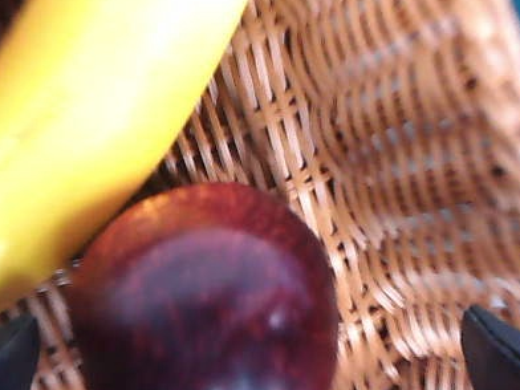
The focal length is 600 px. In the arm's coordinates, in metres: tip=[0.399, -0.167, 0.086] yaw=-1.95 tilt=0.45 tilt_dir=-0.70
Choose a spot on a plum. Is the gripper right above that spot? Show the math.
Plum: at (204, 328)
Going straight down, the gripper lands at: (257, 327)
Offset right in the image ~ -0.012 m
Offset up in the image ~ 0.002 m
Image right, in the arm's axes = (cos(yaw), sin(yaw)) = (cos(-1.95), sin(-1.95)) = (-0.370, -0.929)
Image up, in the arm's axes = (-sin(yaw), cos(yaw)) = (0.929, -0.370)
Move = offset right * image right + offset up * image up = -0.012 * (-0.370, -0.929) + 0.002 * (0.929, -0.370) = (0.006, 0.010) m
Target = tip + move = (0.399, -0.167) + (0.006, 0.010) = (0.405, -0.157) m
Length of the move = sqrt(0.006**2 + 0.010**2) = 0.012 m
Lined up (within 0.02 m)? 0.012 < 0.02, so yes
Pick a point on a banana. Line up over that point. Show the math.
Banana: at (59, 129)
Going straight down, the gripper lands at: (257, 327)
Offset right in the image ~ -0.040 m
Offset up in the image ~ 0.040 m
Image right, in the arm's axes = (cos(yaw), sin(yaw)) = (cos(-1.95), sin(-1.95)) = (-0.370, -0.929)
Image up, in the arm's axes = (-sin(yaw), cos(yaw)) = (0.929, -0.370)
Move = offset right * image right + offset up * image up = -0.040 * (-0.370, -0.929) + 0.040 * (0.929, -0.370) = (0.052, 0.022) m
Target = tip + move = (0.399, -0.167) + (0.052, 0.022) = (0.451, -0.145) m
Length of the move = sqrt(0.052**2 + 0.022**2) = 0.056 m
Lined up before the move (within 0.02 m)? 0.056 >= 0.02, so no
